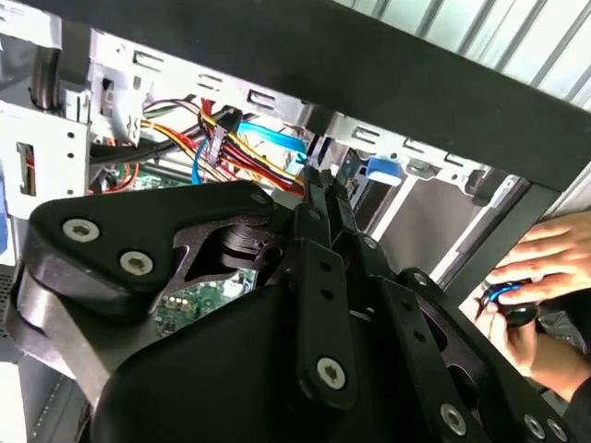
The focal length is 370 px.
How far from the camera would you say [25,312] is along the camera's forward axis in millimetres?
75

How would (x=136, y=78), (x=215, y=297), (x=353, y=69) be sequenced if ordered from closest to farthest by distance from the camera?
(x=353, y=69) → (x=136, y=78) → (x=215, y=297)

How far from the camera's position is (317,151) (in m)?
0.232

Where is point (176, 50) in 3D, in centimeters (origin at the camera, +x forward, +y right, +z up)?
(13.1, -4.2, 6.1)

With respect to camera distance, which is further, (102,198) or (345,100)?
(345,100)

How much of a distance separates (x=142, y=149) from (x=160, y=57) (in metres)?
0.152

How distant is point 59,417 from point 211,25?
0.410 m

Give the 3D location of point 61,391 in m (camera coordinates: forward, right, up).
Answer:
(0.374, -0.241, -0.178)

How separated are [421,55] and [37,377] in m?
0.369

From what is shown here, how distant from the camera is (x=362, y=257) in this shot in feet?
0.397

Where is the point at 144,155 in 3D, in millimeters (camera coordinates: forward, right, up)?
(272, -112, 48)

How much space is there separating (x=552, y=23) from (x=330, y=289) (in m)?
0.340

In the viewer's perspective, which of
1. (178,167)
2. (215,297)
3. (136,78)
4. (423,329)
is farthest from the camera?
(215,297)

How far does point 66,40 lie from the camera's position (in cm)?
12.9

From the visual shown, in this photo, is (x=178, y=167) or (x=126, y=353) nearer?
(x=126, y=353)

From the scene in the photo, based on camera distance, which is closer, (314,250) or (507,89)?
(314,250)

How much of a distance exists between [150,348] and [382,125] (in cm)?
12.5

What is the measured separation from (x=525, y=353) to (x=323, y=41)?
48.8cm

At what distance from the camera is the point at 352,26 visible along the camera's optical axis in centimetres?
12.9

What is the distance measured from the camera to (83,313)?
6.8 centimetres

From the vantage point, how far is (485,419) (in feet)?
0.283

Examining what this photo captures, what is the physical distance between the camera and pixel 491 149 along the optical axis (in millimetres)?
161

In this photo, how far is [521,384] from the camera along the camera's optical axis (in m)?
0.091
